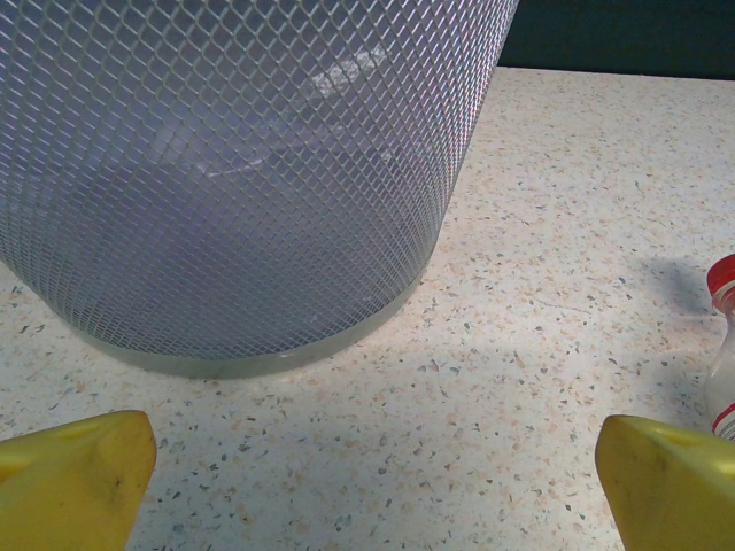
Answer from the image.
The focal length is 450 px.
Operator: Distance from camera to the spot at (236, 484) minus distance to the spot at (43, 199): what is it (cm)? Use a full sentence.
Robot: Measured from the camera, the spot at (236, 484) sits behind the spot at (43, 199) by 5.6 cm.
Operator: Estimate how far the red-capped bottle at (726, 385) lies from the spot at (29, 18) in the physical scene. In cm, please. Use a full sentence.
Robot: In the real scene, the spot at (29, 18) and the red-capped bottle at (726, 385) are separated by 25.8 cm, point to point.
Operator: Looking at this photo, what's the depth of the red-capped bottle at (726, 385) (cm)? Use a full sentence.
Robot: The picture puts the red-capped bottle at (726, 385) at a depth of 19.0 cm.
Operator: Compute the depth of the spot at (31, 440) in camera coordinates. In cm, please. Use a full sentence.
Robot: In camera coordinates, the spot at (31, 440) has a depth of 7.6 cm.
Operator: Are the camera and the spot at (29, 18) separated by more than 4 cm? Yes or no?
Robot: Yes
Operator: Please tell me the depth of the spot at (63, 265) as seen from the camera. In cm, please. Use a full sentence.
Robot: The z-distance from the camera to the spot at (63, 265) is 12.9 cm.
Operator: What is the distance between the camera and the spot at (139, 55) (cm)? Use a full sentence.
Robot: Measured from the camera, the spot at (139, 55) is 8.2 cm away.
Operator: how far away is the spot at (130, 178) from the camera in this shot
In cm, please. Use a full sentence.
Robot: The spot at (130, 178) appears at a camera distance of 10.0 cm.
